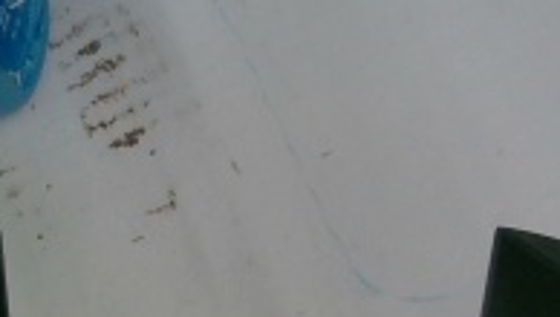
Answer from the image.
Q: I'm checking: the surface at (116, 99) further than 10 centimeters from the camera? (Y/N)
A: Y
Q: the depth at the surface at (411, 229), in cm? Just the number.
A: 27.4
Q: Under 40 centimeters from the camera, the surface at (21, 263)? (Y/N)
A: Y
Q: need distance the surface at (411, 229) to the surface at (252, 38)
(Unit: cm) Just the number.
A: 10.8
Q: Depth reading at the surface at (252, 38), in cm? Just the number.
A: 28.7
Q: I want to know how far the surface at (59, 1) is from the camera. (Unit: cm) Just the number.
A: 28.0
